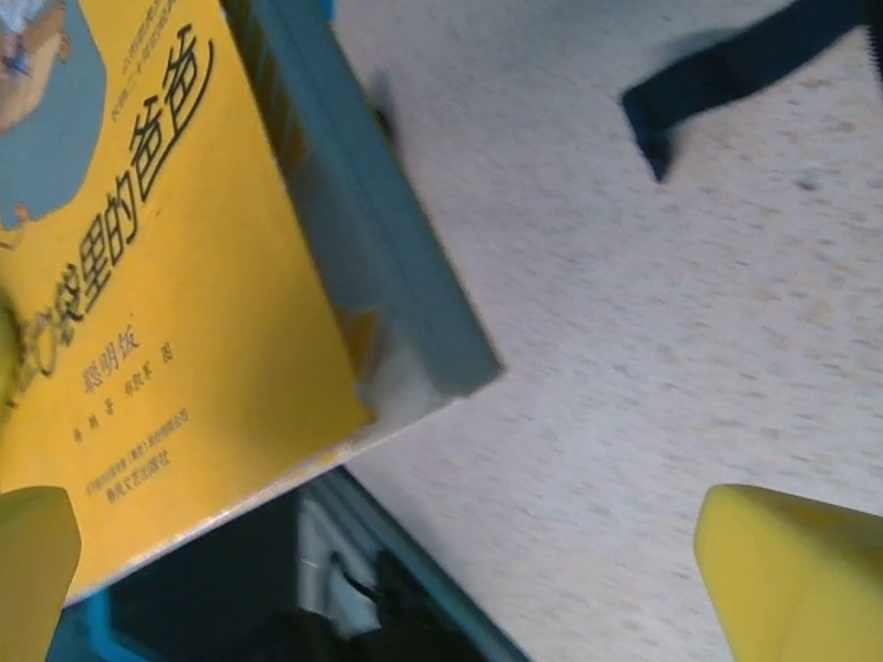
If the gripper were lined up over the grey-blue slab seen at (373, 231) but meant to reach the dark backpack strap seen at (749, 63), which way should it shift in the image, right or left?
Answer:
Right.
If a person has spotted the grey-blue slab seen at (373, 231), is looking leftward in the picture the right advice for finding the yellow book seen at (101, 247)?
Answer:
Yes.
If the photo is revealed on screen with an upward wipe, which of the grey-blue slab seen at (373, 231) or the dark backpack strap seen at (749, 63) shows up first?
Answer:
The grey-blue slab.
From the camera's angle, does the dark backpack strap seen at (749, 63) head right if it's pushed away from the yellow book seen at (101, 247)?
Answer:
Yes.
